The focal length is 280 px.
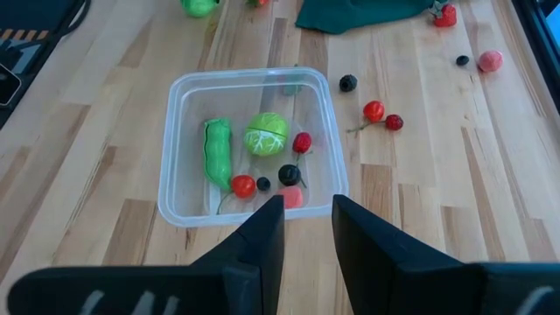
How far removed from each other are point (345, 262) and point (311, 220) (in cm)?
22.3

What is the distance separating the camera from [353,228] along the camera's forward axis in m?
0.08

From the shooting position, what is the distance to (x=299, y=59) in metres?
0.41

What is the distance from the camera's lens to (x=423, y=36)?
446 millimetres

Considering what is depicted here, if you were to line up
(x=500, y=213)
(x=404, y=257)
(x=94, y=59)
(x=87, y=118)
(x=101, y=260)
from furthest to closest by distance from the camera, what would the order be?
1. (x=94, y=59)
2. (x=87, y=118)
3. (x=500, y=213)
4. (x=101, y=260)
5. (x=404, y=257)

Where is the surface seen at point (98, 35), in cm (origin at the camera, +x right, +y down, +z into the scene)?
(-28.2, -18.8, 42.7)

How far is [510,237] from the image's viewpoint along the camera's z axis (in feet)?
1.00

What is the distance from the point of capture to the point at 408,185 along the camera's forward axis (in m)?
0.33

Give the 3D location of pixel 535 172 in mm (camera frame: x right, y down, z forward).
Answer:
(306, 17, 342)

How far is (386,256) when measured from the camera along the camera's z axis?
0.201 feet

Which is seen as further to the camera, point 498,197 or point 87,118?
point 87,118

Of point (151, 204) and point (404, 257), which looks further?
point (151, 204)

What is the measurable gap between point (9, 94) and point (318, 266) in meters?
0.43

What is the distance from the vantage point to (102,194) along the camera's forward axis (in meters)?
0.32

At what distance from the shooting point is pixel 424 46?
1.427 feet

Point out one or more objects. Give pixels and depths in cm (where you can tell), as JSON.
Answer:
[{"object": "clear tupperware", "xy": [175, 149]}, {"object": "green pod", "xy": [217, 153], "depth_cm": 31.6}]

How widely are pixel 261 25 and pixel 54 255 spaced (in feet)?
1.31

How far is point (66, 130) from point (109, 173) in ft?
0.30
